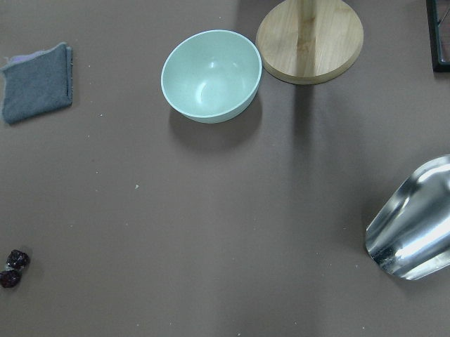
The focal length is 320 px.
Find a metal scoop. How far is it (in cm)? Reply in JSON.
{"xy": [408, 234], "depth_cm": 34.3}
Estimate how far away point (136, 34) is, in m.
0.543
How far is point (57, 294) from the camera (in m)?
0.424
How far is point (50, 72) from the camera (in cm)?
54.1
